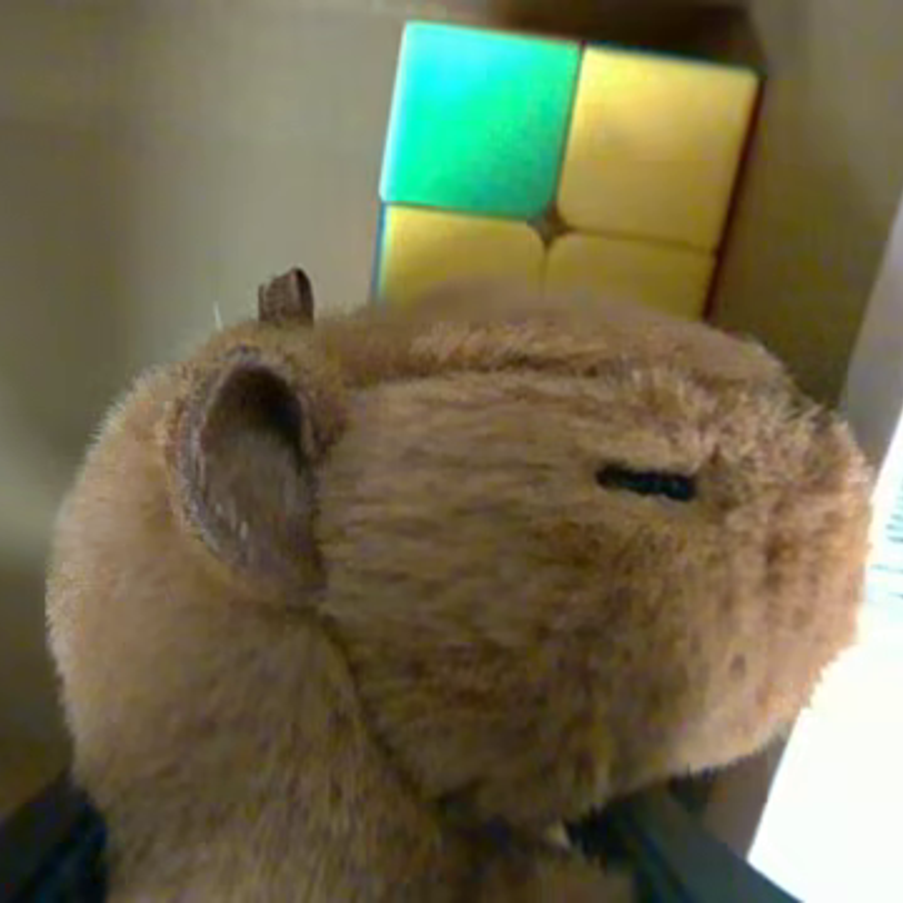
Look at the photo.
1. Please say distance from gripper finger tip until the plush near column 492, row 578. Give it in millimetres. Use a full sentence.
The gap from the gripper tips to the plush near column 492, row 578 is around 38 mm.
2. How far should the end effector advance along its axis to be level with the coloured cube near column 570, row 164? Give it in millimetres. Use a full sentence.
The forward distance from the fingertips along the gripper's pointing direction to the coloured cube near column 570, row 164 is 50 mm.
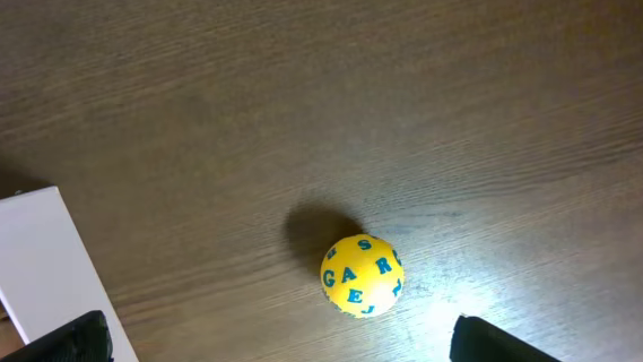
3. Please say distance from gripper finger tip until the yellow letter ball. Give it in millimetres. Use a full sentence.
The gap from the gripper tips to the yellow letter ball is around 180 mm.
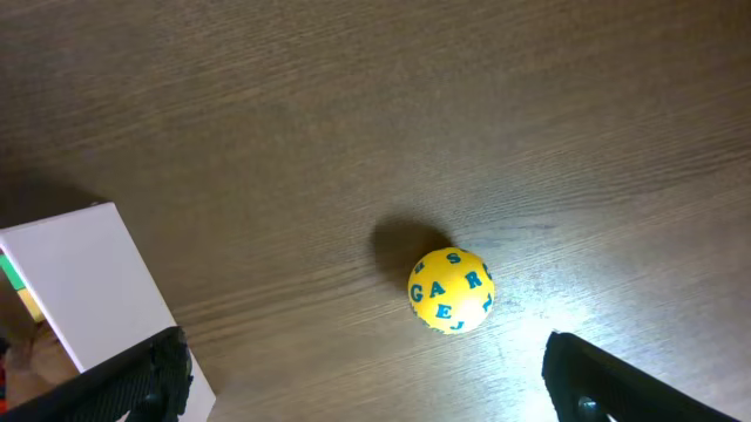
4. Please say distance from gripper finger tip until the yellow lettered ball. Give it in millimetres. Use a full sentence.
The gap from the gripper tips to the yellow lettered ball is around 181 mm.
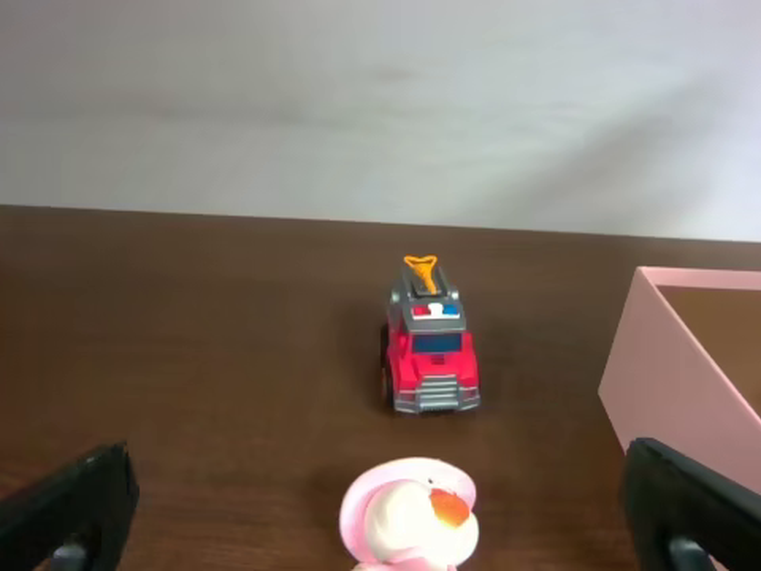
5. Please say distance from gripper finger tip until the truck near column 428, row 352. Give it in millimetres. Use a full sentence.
The gap from the gripper tips to the truck near column 428, row 352 is around 242 mm.
